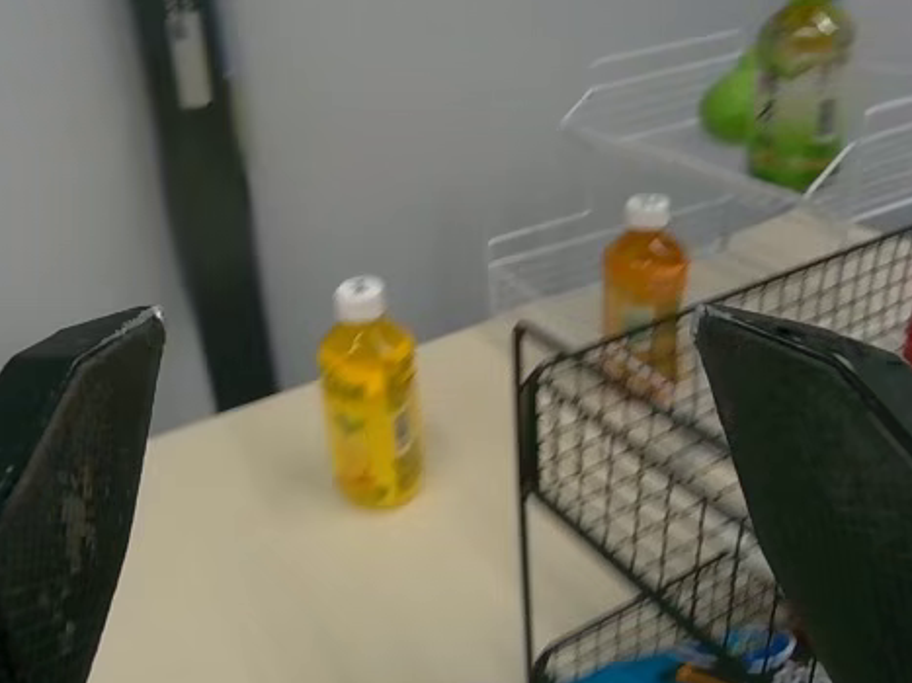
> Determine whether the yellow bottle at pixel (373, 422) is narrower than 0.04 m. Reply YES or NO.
NO
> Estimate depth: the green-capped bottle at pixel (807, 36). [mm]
Estimated at 498 mm.
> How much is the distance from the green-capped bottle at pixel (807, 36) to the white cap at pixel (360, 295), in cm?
Straight line: 34.0 cm.
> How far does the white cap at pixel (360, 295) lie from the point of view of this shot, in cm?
Roughly 46.6 cm from the viewpoint.
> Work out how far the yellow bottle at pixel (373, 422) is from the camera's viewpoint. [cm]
Around 47.8 cm.
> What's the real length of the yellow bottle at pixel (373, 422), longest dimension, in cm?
Around 15.4 cm long.
